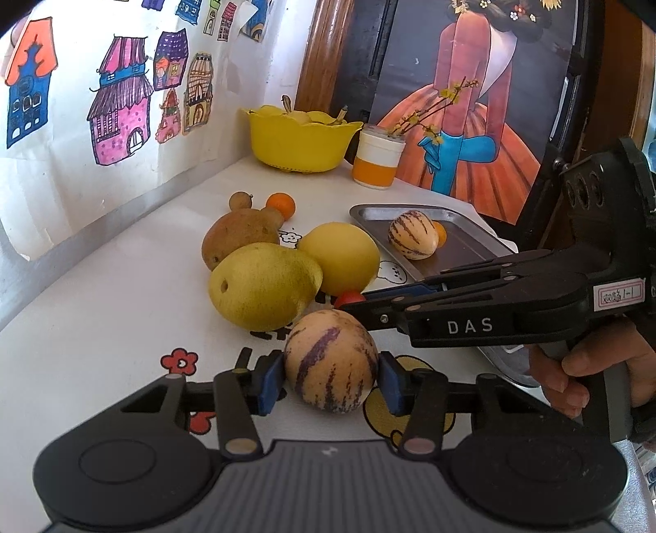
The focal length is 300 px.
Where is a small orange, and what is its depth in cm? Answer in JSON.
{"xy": [283, 202], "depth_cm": 31.8}
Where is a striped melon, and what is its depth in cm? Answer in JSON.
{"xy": [413, 234], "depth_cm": 29.0}
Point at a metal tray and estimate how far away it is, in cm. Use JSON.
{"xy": [468, 245], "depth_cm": 38.3}
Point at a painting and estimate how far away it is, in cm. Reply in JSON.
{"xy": [119, 113], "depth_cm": 17.3}
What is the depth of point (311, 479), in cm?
4.9
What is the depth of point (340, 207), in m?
0.405
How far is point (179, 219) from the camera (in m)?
0.278
